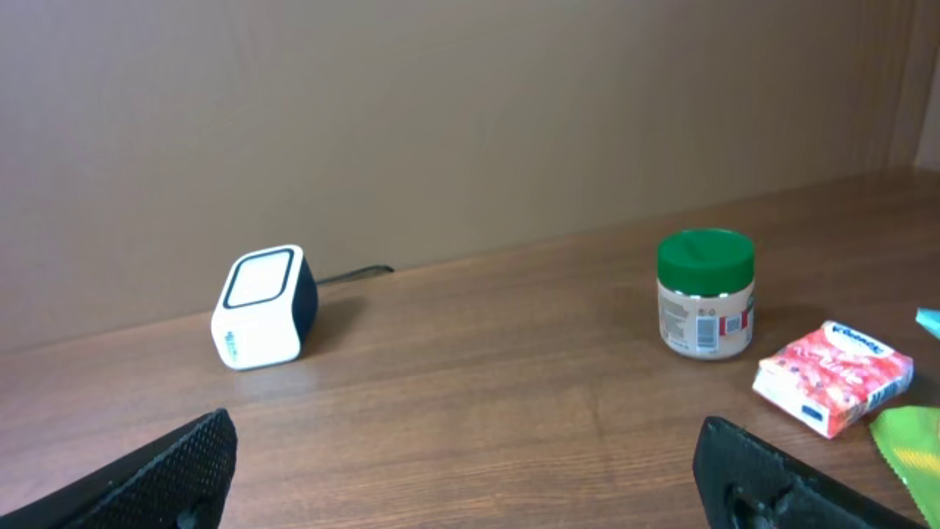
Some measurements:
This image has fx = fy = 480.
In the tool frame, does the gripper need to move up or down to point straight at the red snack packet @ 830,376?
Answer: In gripper coordinates, pointing straight at the red snack packet @ 830,376 requires the gripper to move down.
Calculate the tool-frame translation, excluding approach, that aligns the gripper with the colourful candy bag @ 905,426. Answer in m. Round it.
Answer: You'd move 0.24 m to the right and 0.12 m down.
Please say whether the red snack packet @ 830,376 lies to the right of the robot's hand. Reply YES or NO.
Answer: YES
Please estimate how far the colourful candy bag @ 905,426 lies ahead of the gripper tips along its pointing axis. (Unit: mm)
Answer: Roughly 132 mm.
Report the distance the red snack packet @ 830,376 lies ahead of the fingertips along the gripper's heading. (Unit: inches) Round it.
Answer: 6 in in the pointing direction.
